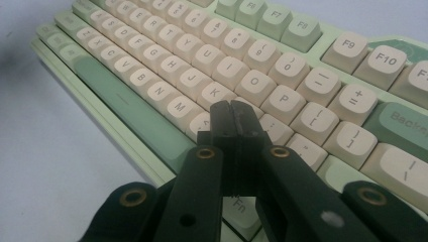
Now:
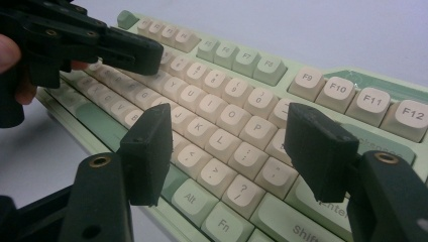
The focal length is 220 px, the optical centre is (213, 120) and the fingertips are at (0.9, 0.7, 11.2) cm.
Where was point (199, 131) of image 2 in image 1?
[215, 98]
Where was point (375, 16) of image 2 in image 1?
out of view
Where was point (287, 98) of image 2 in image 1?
[321, 67]
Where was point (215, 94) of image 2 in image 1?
[235, 56]
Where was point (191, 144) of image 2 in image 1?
[205, 112]
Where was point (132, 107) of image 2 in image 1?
[139, 65]
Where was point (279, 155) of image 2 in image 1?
[307, 133]
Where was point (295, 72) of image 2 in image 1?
[332, 37]
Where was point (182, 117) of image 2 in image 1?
[196, 80]
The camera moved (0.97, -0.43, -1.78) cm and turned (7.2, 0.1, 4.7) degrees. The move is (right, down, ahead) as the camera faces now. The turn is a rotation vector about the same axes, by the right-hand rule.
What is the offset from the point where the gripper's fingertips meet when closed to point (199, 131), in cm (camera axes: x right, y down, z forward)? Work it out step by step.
Match in image 1: (215, 98)
Lens distortion: small
Corrected for the turn = (215, 98) rotated by (-7.2, -0.1, -4.7) degrees = (214, 126)
Shift in x = 214 − 199 = 15 px
Pixels from centre = 214 − 213 = 1 px
Depth = (focal length × move right − pixels from centre × move ahead) ÷ shift = (220 × 0.97 − 1 × (-1.78)) ÷ 15 = (213.4 − (-1.78)) ÷ 15 = 215.18 ÷ 15 = 14.3 cm
Right of the camera = (x − centre x) × depth ÷ focal length = (199 − 213) × 14.3 ÷ 220 = -0.9 cm
Down from the camera = (y − centre y) × depth ÷ focal length = (131 − 120) × 14.3 ÷ 220 = 0.7 cm
From the fingertips = (right, down, depth) − fingertips = (-0.9, 0.7, 14.3) − (0.9, 0.7, 11.2) = (-1.8, 0.0, 3.1) cm
Between the fingers? no
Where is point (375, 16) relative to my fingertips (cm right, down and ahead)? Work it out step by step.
Match in image 1: out of view, so can't triangulate
Depth ≈ 22.0 cm
Right of the camera = (x − centre x) × depth ÷ focal length = (375 − 213) × 22.0 ÷ 220 = 16.2 cm
Down from the camera = (y − centre y) × depth ÷ focal length = (16 − 120) × 22.0 ÷ 220 = -10.4 cm
From the fingertips = (right, down, depth) − fingertips = (16.2, -10.4, 22.0) − (0.9, 0.7, 11.2) = (15.3, -11.1, 10.8) cm
Between the fingers? no
